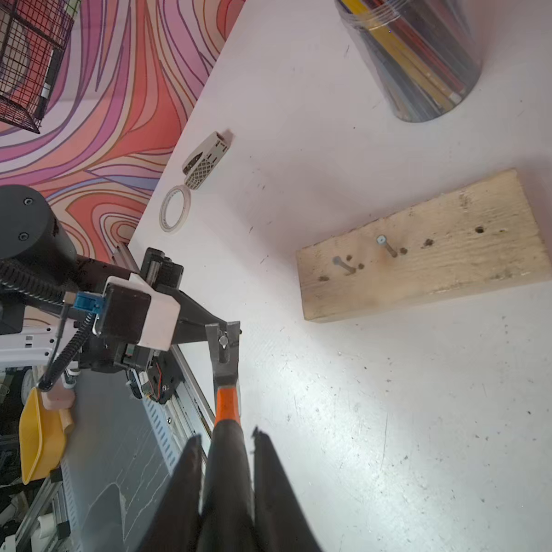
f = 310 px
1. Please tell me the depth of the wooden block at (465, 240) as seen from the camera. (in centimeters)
25.8 centimeters
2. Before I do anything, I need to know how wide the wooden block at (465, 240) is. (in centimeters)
8.3 centimeters
